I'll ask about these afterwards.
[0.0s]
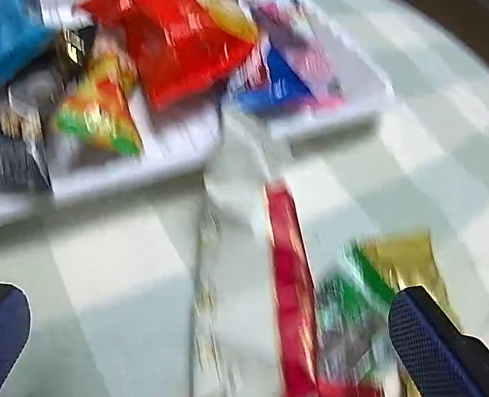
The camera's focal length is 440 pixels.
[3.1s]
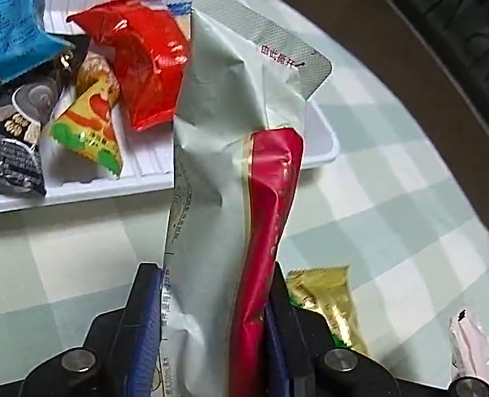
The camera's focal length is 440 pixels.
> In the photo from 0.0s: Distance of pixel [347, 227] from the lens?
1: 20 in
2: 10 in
2
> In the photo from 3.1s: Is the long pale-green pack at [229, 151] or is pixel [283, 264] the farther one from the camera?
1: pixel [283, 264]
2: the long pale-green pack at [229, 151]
1
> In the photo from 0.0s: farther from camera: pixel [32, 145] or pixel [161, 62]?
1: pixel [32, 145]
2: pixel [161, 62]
2
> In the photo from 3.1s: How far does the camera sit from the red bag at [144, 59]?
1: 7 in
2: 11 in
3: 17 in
2
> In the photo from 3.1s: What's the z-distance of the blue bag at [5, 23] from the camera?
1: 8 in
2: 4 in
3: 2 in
1
